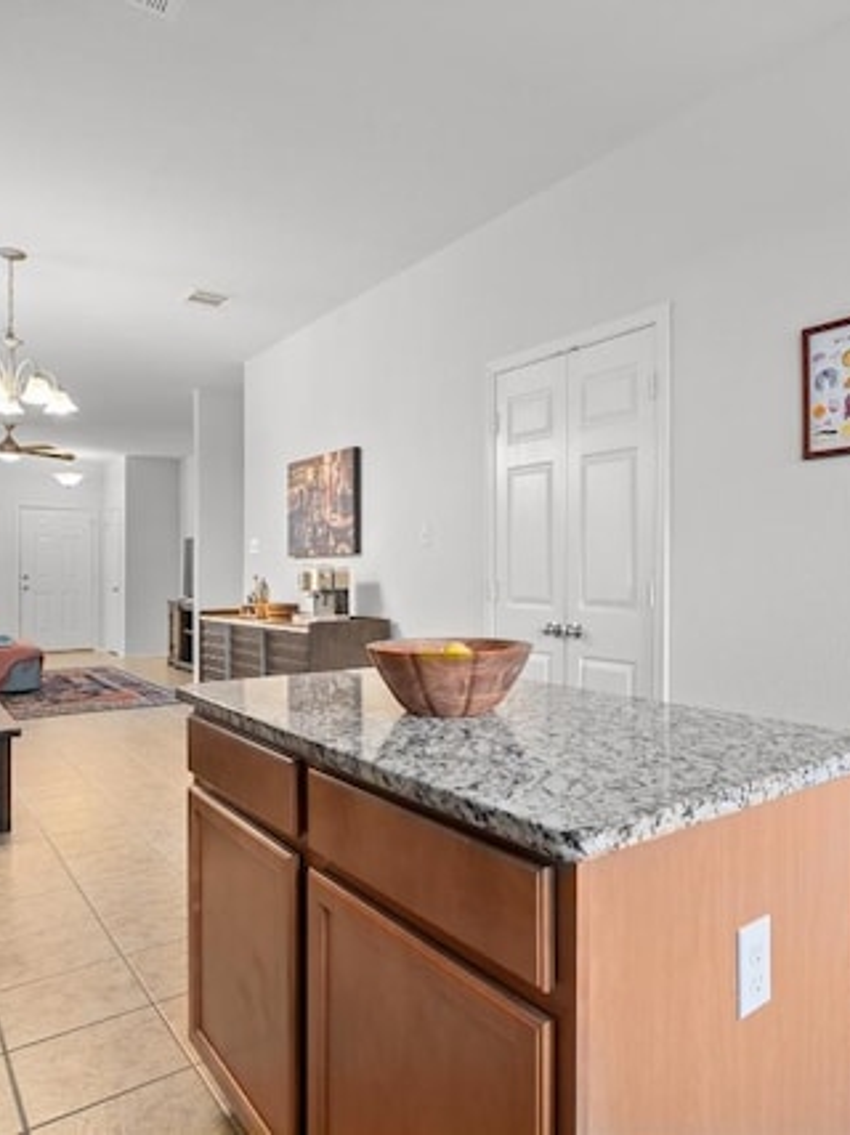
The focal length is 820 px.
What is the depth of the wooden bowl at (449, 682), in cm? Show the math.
Opposite edges: (368, 654), (530, 652)
Actual size ≈ 28.4 cm
Size in pixels = √((530 - 368)² + (654 - 652)²) = 162 px
Depth = focal length · actual size / size in pixels = 820 · 28.4 / 162 = 143.8 cm
